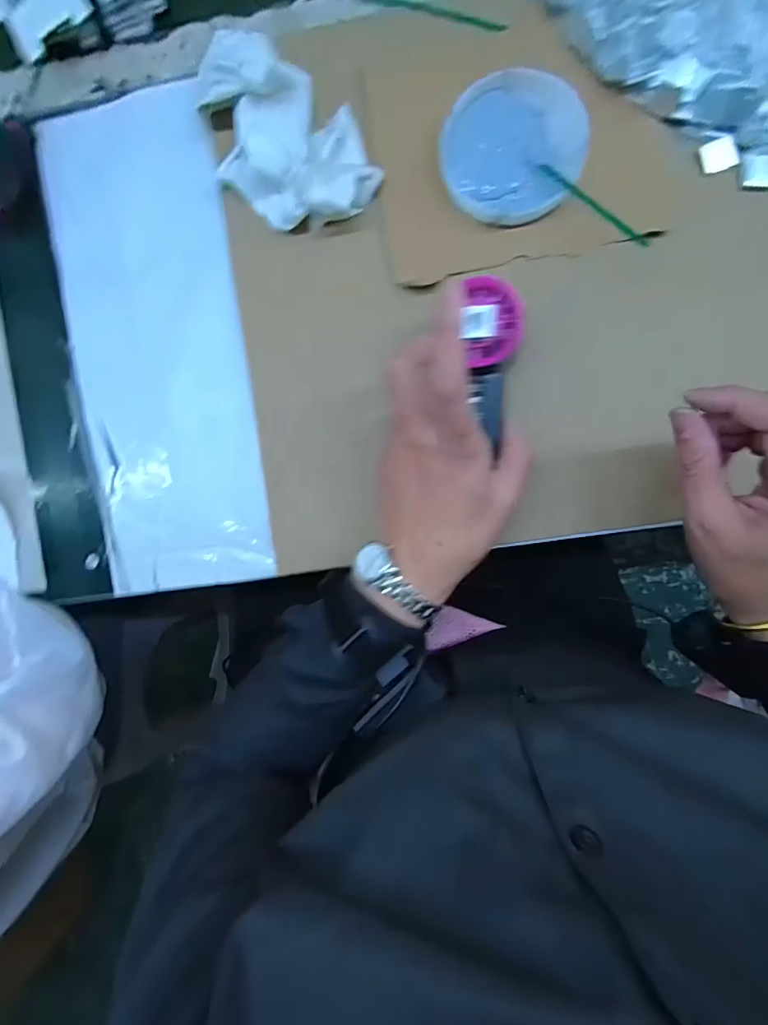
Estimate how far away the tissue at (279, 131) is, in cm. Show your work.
Opposite edges: (201, 62), (365, 208)
Physical size ≈ 16.1 cm
Size in the image = sqrt((365 - 201)^2 + (208 - 62)^2) = 220 px
Focal length ≈ 480 px
Distance = focal length * physical size / size in the image = 480 * 16.1 / 220 = 35.1 cm
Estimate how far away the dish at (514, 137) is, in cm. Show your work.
Opposite edges: (514, 68), (514, 227)
Physical size ≈ 11.5 cm
Size in the image = 227 - 68 = 159 px
Distance = focal length * physical size / size in the image = 480 * 11.5 / 159 = 34.7 cm
